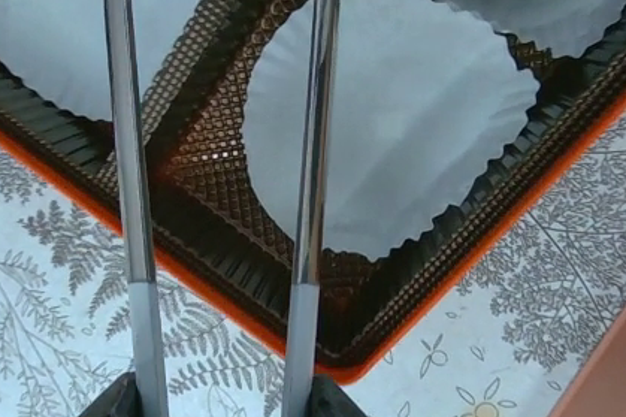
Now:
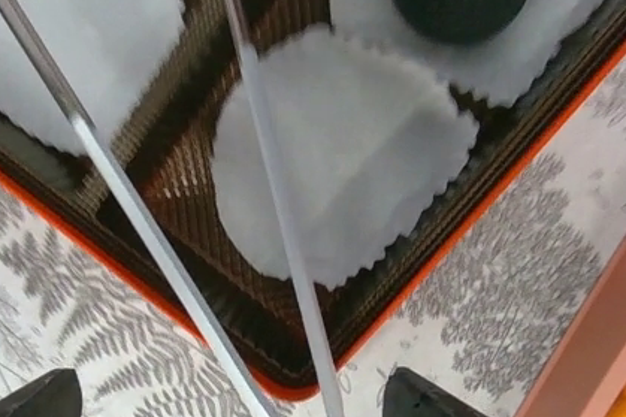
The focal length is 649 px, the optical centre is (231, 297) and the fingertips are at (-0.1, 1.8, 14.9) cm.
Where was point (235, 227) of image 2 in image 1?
[268, 194]
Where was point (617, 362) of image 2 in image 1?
out of view
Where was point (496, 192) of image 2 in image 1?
[564, 158]
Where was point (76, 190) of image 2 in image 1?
[98, 160]
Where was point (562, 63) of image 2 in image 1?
out of view
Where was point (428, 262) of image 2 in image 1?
[484, 236]
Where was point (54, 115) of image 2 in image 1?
[71, 77]
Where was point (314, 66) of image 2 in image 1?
[355, 18]
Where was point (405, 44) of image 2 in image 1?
out of view
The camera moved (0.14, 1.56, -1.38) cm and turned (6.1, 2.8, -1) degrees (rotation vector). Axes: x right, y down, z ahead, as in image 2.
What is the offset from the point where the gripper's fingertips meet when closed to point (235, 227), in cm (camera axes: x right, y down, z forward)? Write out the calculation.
Same point in image 1: (268, 194)
Lens distortion: small
With the camera's turn undone = (268, 194) rotated by (-6.1, -2.8, 1) degrees = (237, 264)
Disparity in y = 264 − 227 = 37 px
Pixels from centre = 264 − 297 = -33 px
Depth = (focal length × move down − pixels from centre × move ahead) ÷ disparity = (649 × 1.56 − (-33) × (-1.38)) ÷ 37 = (1012.44 − 45.54) ÷ 37 = 966.9 ÷ 37 = 26.1 cm
Right of the camera = (x − centre x) × depth ÷ focal length = (235 − 231) × 26.1 ÷ 649 = 0.2 cm
Down from the camera = (y − centre y) × depth ÷ focal length = (227 − 297) × 26.1 ÷ 649 = -2.8 cm
Offset = (right, down, depth) − fingertips = (0.2, -2.8, 26.1) − (-0.1, 1.8, 14.9) = (0.3, -4.6, 11.2) cm
Would the fingertips close on that exact spot? no
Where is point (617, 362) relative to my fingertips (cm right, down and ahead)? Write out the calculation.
Same point in image 1: out of view, so can't triangulate
Estimated depth ≈ 22.0 cm
Right of the camera = (x − centre x) × depth ÷ focal length = (617 − 231) × 22.0 ÷ 649 = 13.1 cm
Down from the camera = (y − centre y) × depth ÷ focal length = (362 − 297) × 22.0 ÷ 649 = 2.2 cm
Offset = (right, down, depth) − fingertips = (13.1, 2.2, 22.0) − (-0.1, 1.8, 14.9) = (13.2, 0.4, 7.1) cm
Would the fingertips close on that exact spot? no
